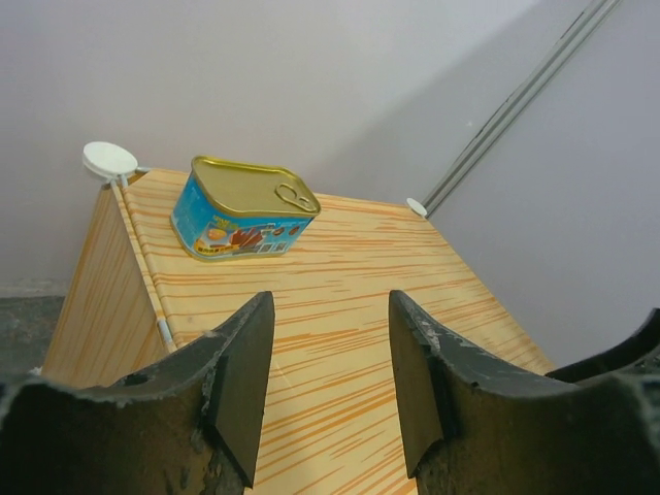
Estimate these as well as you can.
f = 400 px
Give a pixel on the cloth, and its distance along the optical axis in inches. I can't tell, because I don't see any cloth.
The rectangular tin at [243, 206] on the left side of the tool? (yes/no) Yes.
